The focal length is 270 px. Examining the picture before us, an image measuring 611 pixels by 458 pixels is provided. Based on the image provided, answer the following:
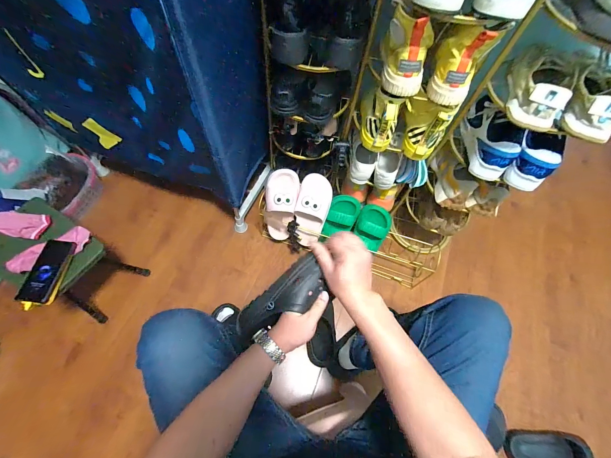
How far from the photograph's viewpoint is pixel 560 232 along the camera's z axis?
1.11 meters

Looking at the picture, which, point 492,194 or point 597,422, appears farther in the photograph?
point 597,422

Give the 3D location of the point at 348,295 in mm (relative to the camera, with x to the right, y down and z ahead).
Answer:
(69, 107, 427)

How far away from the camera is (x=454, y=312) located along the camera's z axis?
20.43 inches

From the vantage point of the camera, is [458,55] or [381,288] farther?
[381,288]

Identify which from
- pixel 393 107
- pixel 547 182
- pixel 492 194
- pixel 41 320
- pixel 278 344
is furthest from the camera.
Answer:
pixel 547 182

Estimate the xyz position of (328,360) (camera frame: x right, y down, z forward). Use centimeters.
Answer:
(7.2, 41.8, 84.2)

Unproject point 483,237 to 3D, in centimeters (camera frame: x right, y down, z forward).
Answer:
(73.5, 3.5, 109.4)

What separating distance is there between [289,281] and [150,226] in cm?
77.8

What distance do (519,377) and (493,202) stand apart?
60.2cm

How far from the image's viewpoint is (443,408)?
0.33 metres

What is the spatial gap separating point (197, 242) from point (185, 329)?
60.3cm

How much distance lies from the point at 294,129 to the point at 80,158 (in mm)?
824

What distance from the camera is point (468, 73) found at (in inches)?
19.80

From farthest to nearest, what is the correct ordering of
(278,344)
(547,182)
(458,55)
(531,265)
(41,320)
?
(547,182), (531,265), (41,320), (458,55), (278,344)

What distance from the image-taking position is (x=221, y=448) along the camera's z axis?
36.1 centimetres

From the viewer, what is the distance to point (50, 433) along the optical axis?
0.74 meters

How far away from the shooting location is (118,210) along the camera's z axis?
1013 millimetres

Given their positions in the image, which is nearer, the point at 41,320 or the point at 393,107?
the point at 393,107

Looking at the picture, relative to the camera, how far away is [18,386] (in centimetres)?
76.6

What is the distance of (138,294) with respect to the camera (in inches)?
36.01

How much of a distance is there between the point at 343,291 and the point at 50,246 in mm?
778

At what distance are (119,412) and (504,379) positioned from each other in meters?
1.21
